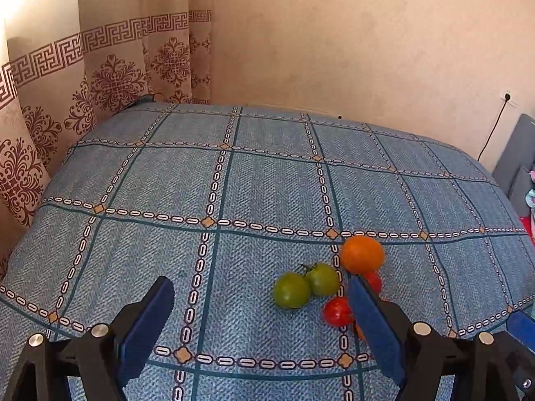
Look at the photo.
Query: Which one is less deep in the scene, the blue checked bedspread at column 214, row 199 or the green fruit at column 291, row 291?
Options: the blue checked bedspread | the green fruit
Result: the green fruit
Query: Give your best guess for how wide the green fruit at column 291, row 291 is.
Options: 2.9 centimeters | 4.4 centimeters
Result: 2.9 centimeters
